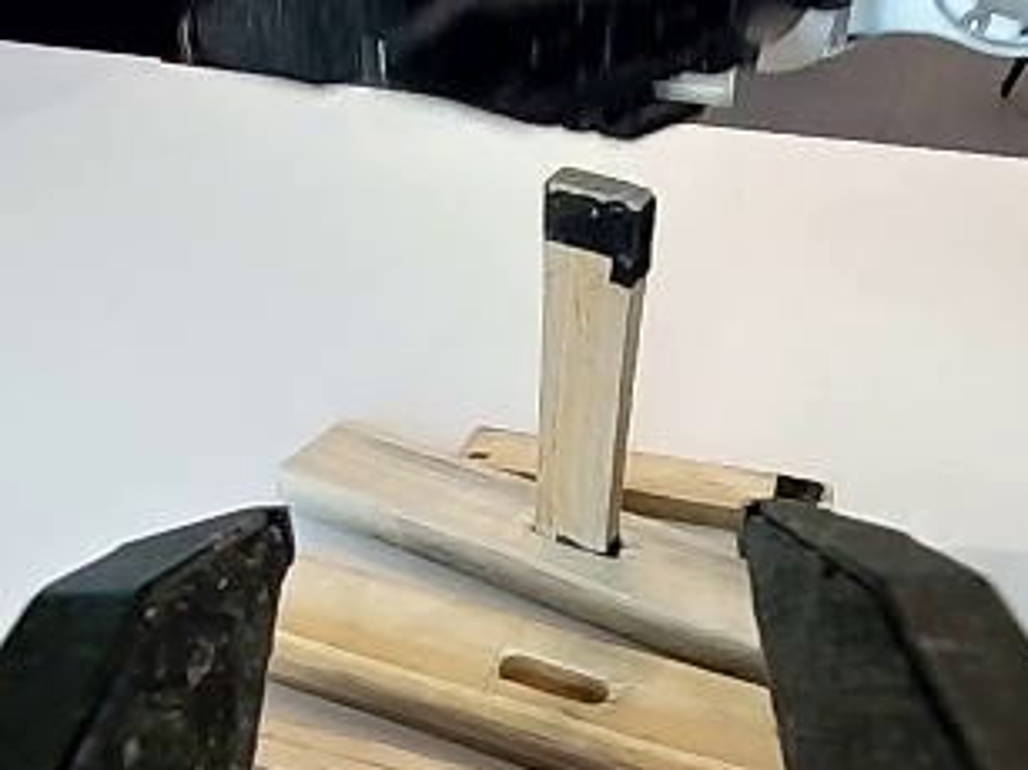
how long is the short black-capped wooden peg
Report lengths in centimeters.
=> close to 10.9 centimetres
Teleop here, how wide is the short black-capped wooden peg so I can set the jaws? Report lengths in centimeters.
=> I'd put it at 2.5 centimetres.
